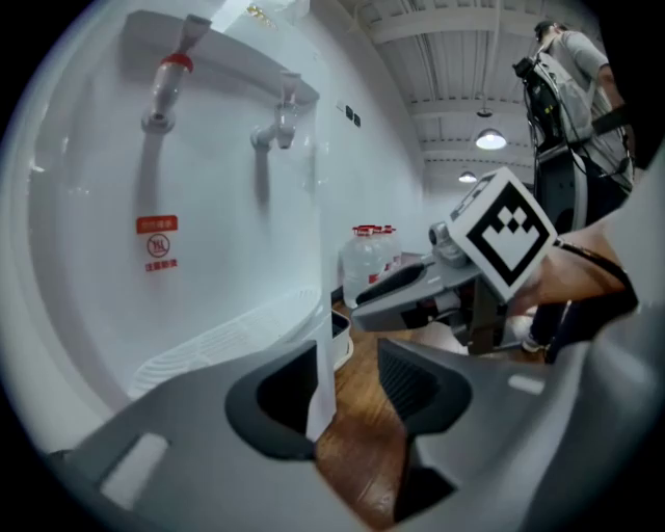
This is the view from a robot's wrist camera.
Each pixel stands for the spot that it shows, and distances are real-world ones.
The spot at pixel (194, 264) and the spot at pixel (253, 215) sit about 76 mm from each other.
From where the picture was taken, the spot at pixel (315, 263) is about 221 mm away.
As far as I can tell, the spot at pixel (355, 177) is 1083 mm from the camera.
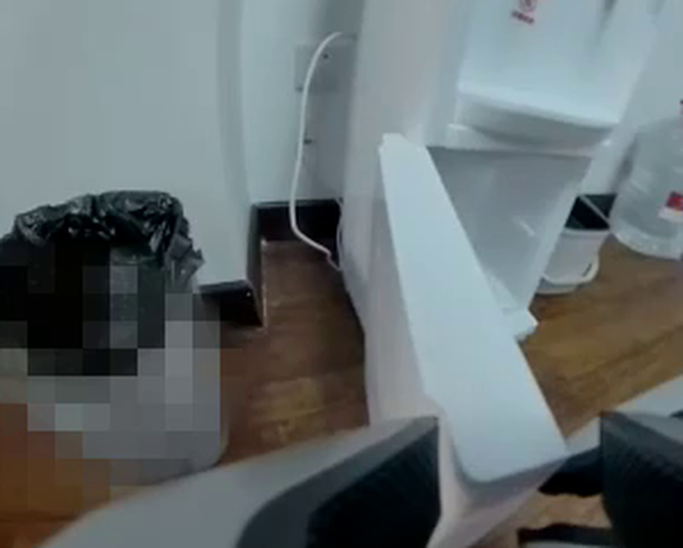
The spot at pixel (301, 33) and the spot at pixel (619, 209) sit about 1014 mm from each other.
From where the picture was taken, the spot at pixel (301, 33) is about 559 mm away.
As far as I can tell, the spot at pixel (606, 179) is 875 mm from the camera.
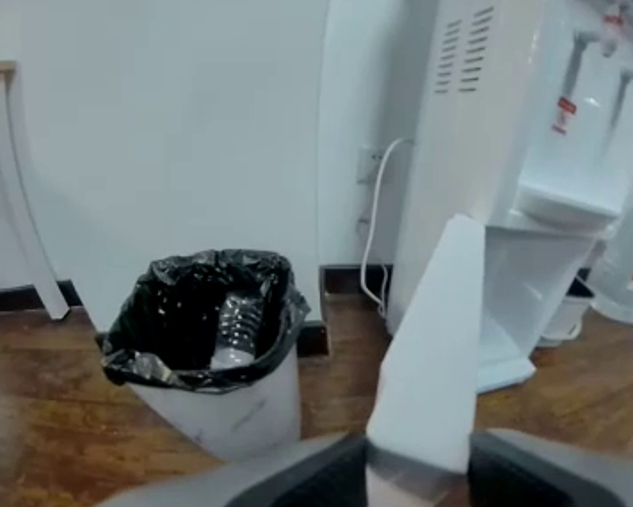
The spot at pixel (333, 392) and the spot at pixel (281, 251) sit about 292 mm from each other.
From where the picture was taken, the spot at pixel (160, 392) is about 261 mm away.
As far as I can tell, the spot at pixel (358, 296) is 765 mm from the camera.
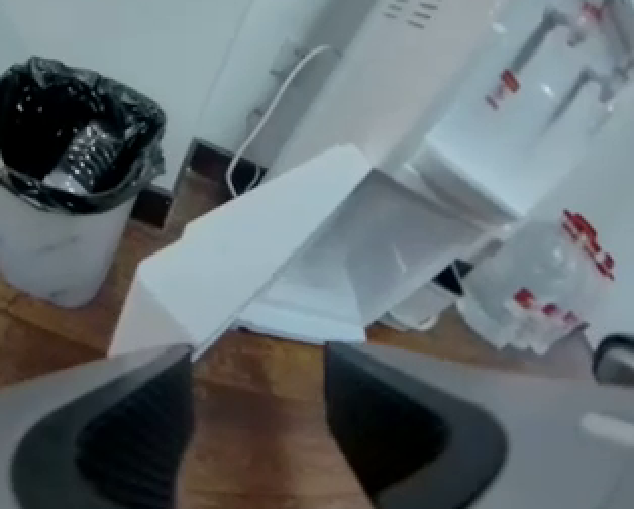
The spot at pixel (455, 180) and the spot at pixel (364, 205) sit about 299 mm from each other.
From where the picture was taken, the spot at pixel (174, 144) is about 436 mm away.
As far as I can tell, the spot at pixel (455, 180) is 327 mm from the camera.
